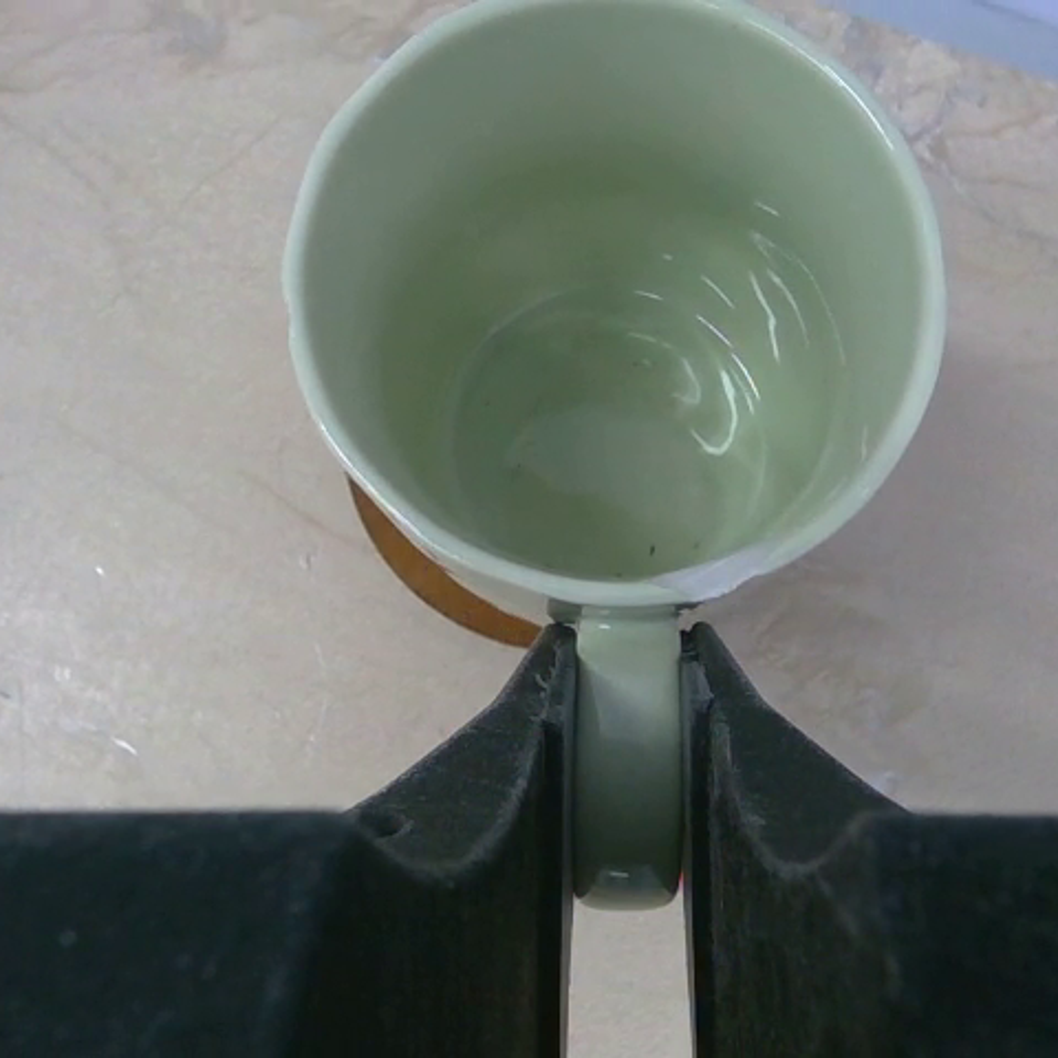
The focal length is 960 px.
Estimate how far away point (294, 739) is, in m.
0.23
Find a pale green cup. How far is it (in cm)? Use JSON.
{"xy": [618, 281], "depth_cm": 17.6}
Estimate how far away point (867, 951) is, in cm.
3.6
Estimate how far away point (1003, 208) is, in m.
0.27
